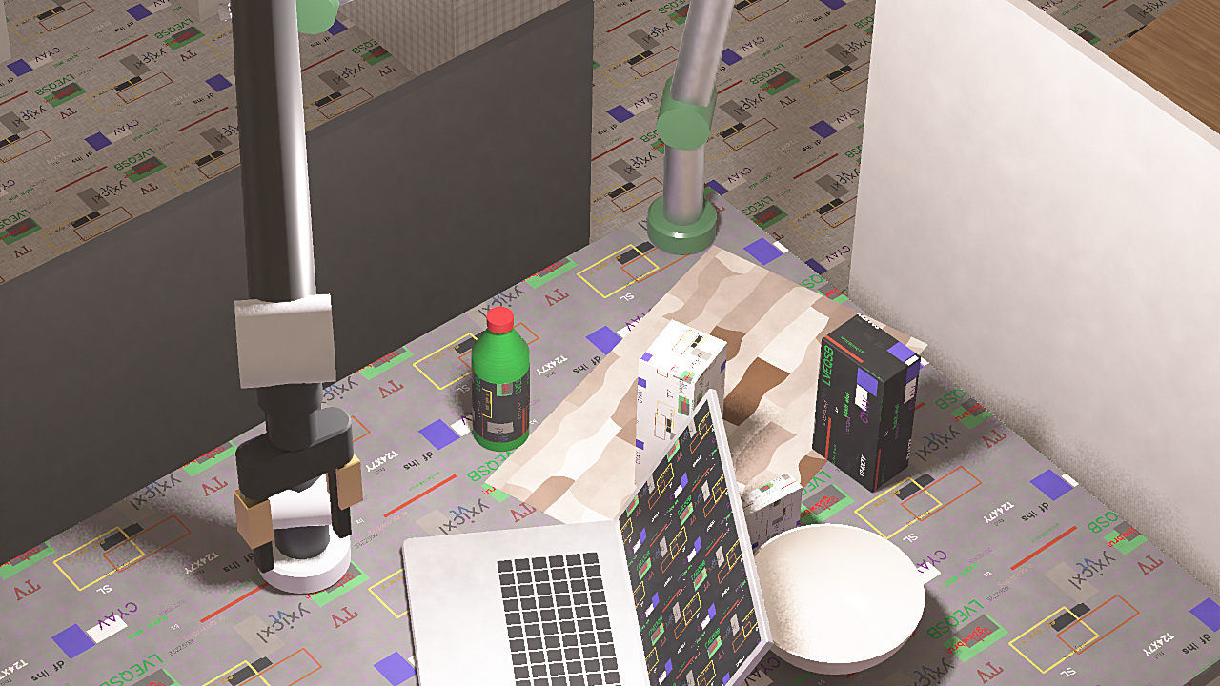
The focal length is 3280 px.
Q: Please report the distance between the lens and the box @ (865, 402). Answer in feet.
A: 11.9 feet
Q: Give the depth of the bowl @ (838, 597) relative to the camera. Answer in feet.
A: 11.8 feet
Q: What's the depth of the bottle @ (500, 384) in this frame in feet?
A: 12.0 feet
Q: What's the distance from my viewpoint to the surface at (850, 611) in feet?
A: 11.7 feet
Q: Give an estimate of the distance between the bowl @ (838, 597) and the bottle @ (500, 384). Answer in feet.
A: 1.5 feet
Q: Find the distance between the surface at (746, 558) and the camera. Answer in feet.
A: 11.0 feet
